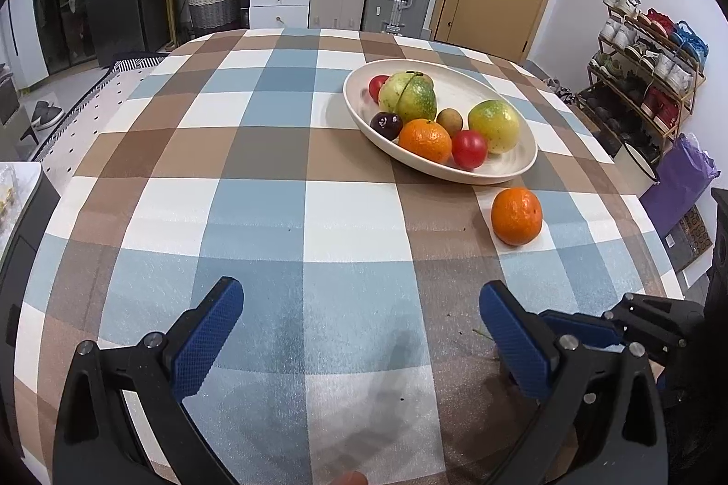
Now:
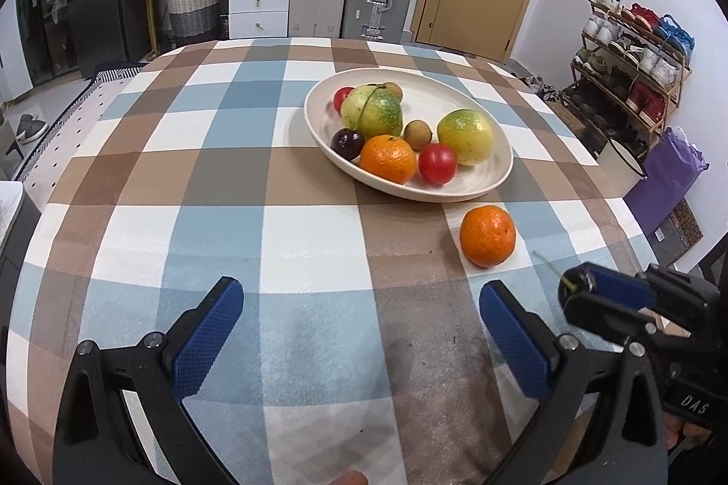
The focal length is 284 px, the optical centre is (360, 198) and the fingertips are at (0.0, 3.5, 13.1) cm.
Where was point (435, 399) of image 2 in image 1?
[471, 369]
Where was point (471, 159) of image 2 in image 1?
[499, 146]
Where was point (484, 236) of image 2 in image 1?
[515, 214]
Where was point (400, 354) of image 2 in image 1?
[439, 323]
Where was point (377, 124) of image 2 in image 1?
[414, 108]
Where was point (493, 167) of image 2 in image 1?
[519, 156]
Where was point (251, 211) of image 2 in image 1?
[292, 185]
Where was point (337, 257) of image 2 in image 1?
[378, 230]
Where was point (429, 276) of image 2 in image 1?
[463, 251]
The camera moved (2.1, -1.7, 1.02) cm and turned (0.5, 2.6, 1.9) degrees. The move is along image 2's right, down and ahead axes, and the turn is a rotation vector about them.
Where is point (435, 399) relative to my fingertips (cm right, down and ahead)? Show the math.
Same point in image 1: (471, 369)
Lens distortion: too large to triangulate
Depth by eye ≈ 13.8 cm
Right of the camera ≈ 4.6 cm
Down from the camera ≈ 12.4 cm
From the fingertips = (right, down, depth) - fingertips = (4.6, 12.4, 13.8) - (0.0, 3.5, 13.1) = (4.6, 8.9, 0.7) cm
Between the fingers? no
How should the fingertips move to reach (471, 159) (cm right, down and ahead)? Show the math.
Same point in image 1: (499, 146)
Lens distortion: too large to triangulate
Depth by eye ≈ 25.7 cm
Right of the camera ≈ 10.7 cm
Down from the camera ≈ -3.8 cm
From the fingertips = (right, down, depth) - fingertips = (10.7, -3.8, 25.7) - (0.0, 3.5, 13.1) = (10.7, -7.3, 12.6) cm
Between the fingers? no
